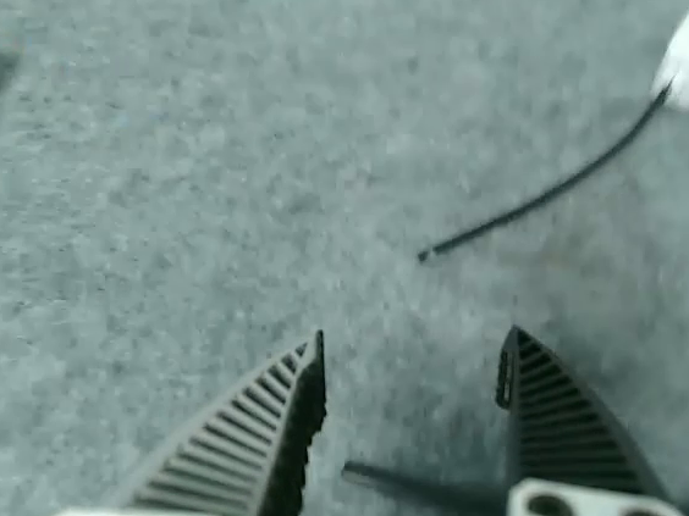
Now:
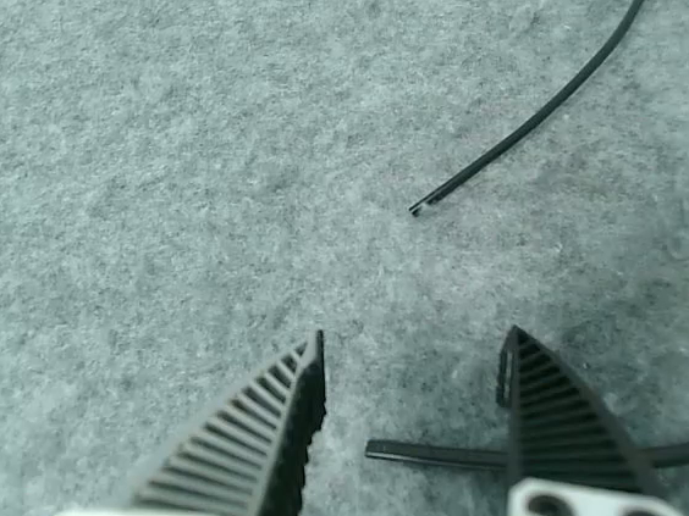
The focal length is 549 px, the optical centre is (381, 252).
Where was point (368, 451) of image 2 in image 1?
[344, 472]
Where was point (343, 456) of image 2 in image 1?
[320, 474]
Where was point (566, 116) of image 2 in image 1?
[570, 198]
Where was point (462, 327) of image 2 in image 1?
[449, 370]
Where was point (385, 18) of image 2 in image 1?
[421, 77]
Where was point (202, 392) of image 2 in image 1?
[191, 389]
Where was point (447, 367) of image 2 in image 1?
[430, 406]
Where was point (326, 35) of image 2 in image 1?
[364, 80]
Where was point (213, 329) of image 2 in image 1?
[211, 332]
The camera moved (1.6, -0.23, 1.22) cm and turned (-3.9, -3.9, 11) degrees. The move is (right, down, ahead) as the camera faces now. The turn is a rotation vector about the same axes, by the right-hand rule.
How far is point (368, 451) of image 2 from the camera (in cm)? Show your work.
Match in image 1: (344, 472)
Lens distortion: small
Corrected for the turn = (344, 472) rotated by (3.9, 3.9, -11) degrees = (420, 429)
Shift in x = 420 - 368 = 52 px
Pixels from centre = 420 - 381 = 39 px
Depth = (focal length * move right - pixels from centre * move ahead) / shift = (549 * 1.6 - 39 * 1.22) / 52 = (878.4 - 47.58) / 52 = 830.82 / 52 = 16.0 cm
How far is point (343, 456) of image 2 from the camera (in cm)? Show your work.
Match in image 1: (320, 474)
Lens distortion: small
Corrected for the turn = (320, 474) rotated by (3.9, 3.9, -11) degrees = (397, 435)
Shift in x = 397 - 343 = 54 px
Pixels from centre = 397 - 381 = 16 px
Depth = (focal length * move right - pixels from centre * move ahead) / shift = (549 * 1.6 - 16 * 1.22) / 54 = (878.4 - 19.52) / 54 = 858.88 / 54 = 15.9 cm
